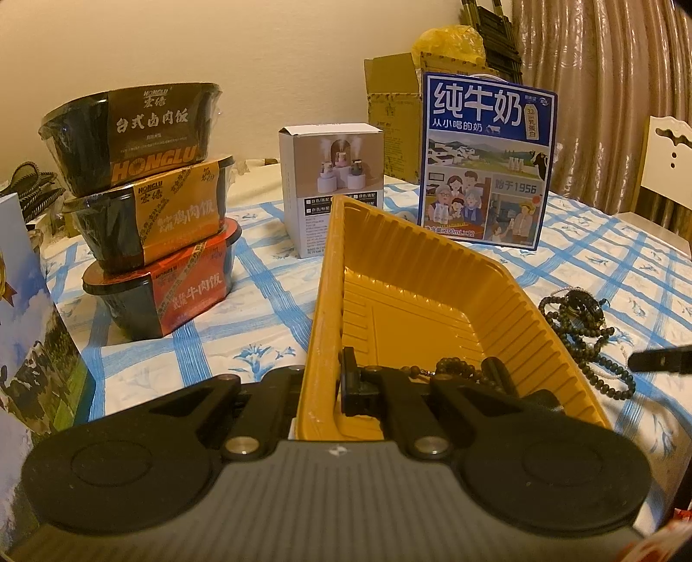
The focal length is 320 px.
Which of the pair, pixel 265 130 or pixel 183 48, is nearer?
pixel 183 48

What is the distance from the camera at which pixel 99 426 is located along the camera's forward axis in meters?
0.054

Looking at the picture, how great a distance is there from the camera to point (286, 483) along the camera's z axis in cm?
4.8

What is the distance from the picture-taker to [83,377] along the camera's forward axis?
226 millimetres

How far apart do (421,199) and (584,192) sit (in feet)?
5.128

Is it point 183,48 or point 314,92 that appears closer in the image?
point 183,48

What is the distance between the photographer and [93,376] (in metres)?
0.246

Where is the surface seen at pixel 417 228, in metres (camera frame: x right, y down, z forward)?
(0.082, -0.047, 0.322)

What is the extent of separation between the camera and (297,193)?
43.4 cm

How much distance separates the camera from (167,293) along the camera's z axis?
30.3 cm

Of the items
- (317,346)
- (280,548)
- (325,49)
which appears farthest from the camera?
(325,49)

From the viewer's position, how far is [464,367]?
23.2 cm

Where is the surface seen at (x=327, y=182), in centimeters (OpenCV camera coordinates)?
(-1.4, -12.8, 43.8)

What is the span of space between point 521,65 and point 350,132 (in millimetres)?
1870

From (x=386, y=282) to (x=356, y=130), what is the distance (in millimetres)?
232

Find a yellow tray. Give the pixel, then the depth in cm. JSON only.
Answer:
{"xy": [433, 277], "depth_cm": 33.7}

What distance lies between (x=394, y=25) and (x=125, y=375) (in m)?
1.580

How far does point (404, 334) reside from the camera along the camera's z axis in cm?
26.7
